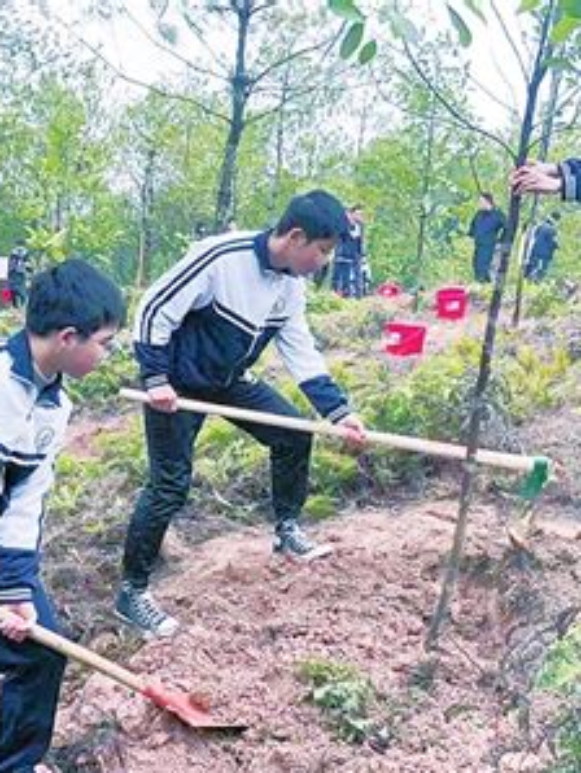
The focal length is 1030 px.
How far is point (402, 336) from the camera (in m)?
7.805
